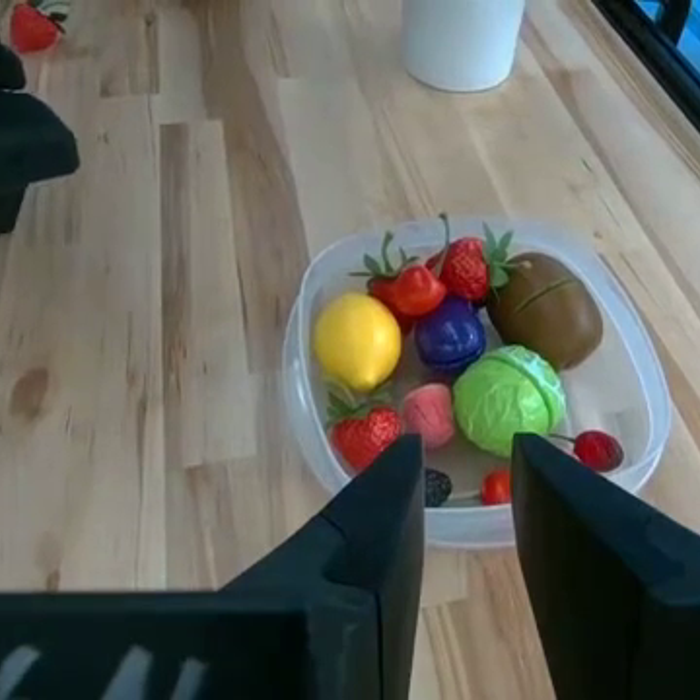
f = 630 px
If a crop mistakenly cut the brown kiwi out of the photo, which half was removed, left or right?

Right.

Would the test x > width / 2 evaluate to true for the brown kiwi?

Yes.

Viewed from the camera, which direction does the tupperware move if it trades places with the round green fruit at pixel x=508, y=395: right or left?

Left.

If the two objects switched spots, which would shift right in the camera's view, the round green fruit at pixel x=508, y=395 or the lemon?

The lemon.

